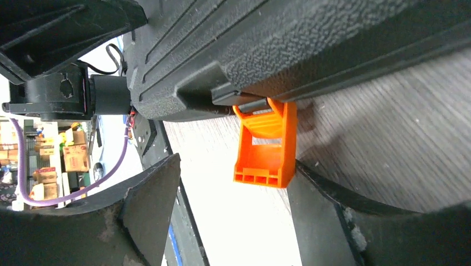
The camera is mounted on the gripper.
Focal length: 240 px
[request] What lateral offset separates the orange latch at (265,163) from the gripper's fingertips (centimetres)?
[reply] 1.9 cm to the right
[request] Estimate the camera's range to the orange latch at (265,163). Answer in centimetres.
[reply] 13.1 cm
